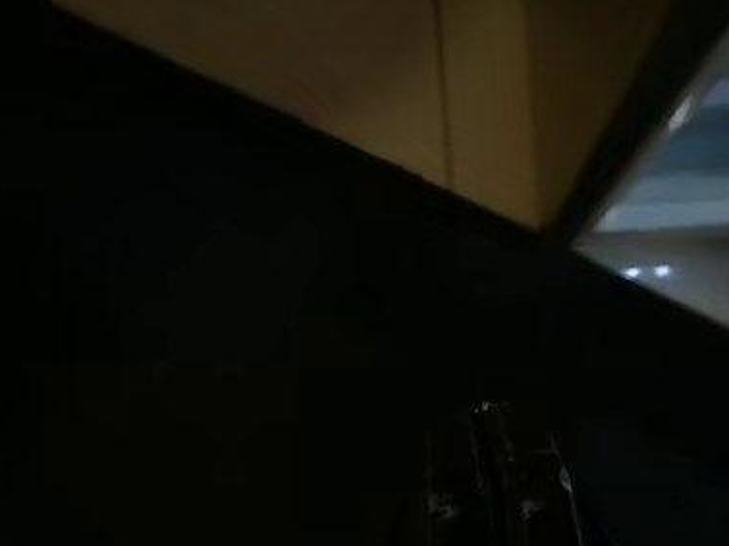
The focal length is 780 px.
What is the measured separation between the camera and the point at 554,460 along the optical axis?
8.4cm

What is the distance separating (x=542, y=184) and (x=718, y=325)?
191 millimetres

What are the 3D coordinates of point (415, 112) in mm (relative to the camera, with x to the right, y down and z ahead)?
(48, -146, 724)

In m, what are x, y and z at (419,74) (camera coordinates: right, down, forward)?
(0.052, -0.184, 0.735)

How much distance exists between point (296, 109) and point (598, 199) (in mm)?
342

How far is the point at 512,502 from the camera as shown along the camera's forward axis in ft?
0.257

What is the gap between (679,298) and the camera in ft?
2.117

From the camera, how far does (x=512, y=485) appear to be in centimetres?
8.0

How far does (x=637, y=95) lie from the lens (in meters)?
0.357

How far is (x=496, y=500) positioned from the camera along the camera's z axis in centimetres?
7.9

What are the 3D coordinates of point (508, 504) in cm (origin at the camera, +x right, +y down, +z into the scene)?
(1.5, 2.4, 7.8)

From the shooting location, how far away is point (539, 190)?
2.163 ft

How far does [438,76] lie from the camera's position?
2.401 ft

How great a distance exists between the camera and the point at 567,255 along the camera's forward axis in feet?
2.145
